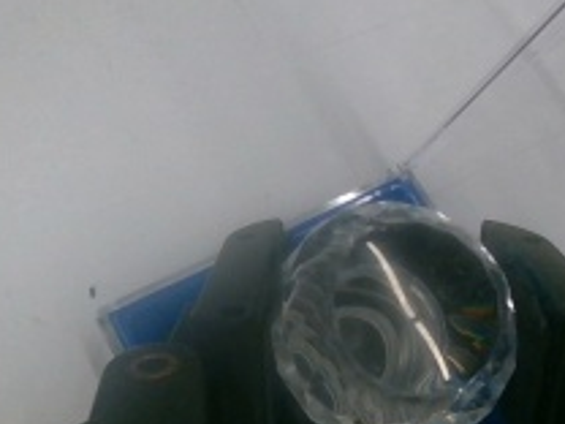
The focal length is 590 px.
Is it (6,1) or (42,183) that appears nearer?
(42,183)

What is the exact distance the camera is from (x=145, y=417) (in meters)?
0.063

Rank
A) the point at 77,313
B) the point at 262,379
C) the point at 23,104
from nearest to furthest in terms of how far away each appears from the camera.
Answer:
the point at 262,379 → the point at 77,313 → the point at 23,104

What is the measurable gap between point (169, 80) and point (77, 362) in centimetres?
8.5

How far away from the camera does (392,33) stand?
198 mm

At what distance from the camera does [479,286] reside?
0.270ft

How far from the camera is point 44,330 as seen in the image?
14.7 centimetres

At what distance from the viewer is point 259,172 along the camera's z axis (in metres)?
0.171

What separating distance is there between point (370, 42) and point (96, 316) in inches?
4.74

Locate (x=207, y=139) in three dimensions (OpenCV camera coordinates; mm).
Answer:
(-21, -20, 174)

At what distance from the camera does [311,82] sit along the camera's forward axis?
18.6 cm

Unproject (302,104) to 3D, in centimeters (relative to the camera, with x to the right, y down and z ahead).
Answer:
(0.7, -3.2, 18.2)

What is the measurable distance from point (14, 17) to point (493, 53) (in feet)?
0.494

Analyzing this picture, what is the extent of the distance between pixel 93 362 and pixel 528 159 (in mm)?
140

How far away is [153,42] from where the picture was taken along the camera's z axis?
0.609 ft

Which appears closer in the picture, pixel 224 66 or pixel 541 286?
pixel 541 286

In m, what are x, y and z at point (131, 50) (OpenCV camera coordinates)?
(-0.044, -0.048, 0.184)

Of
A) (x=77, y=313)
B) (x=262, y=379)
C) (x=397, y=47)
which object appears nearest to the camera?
(x=262, y=379)

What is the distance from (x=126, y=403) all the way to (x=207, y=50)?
0.462ft

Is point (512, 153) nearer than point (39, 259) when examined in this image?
No

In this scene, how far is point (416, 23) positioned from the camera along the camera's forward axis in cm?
20.1

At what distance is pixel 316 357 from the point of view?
82 millimetres

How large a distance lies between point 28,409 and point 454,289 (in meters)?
0.107
